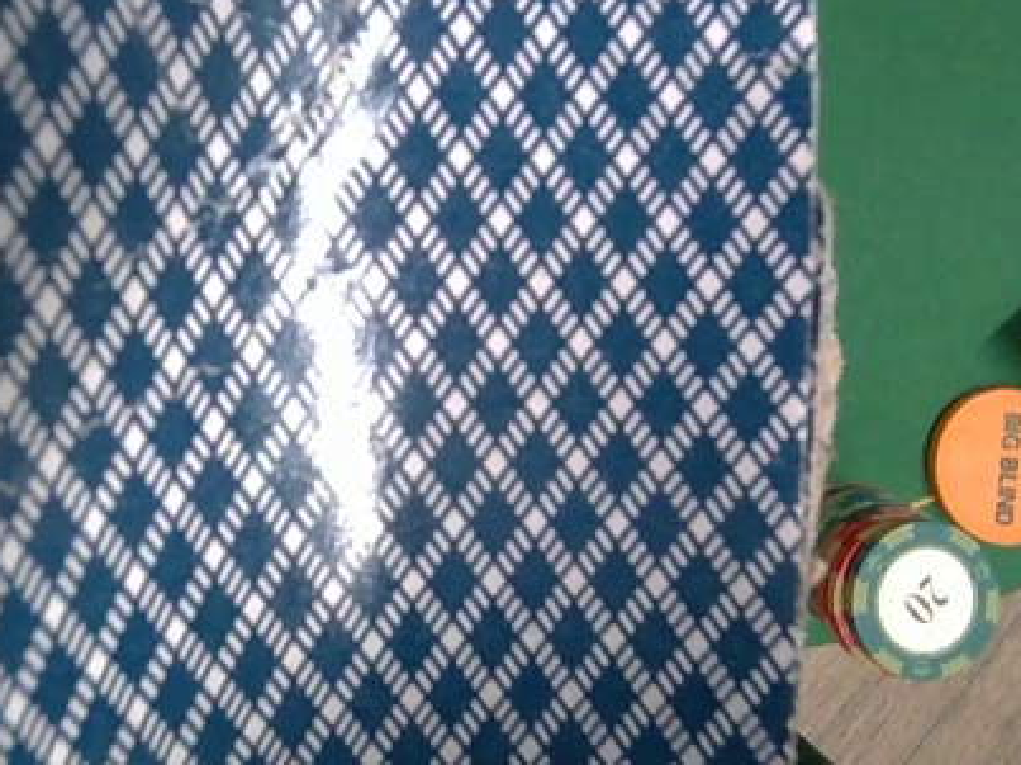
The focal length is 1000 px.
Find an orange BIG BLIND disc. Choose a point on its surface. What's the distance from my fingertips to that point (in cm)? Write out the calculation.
Where the fingertips would meet: at (409, 669), depth ≈ 9.5 cm
Orange BIG BLIND disc: at (1004, 444), depth ≈ 30.4 cm
Ahead = object depth − fingertip depth = 30.4 − 9.5 = 20.9 cm
Right of the fingertips ≈ 18.5 cm
Down from the fingertips ≈ 0.8 cm
Straight-line distance = √(ahead² + right² + down²) = √(20.9² + 18.5² + 0.8²) = 27.9 cm
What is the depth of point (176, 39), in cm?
5.0
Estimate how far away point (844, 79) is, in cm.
31.0
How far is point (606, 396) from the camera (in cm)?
5.3
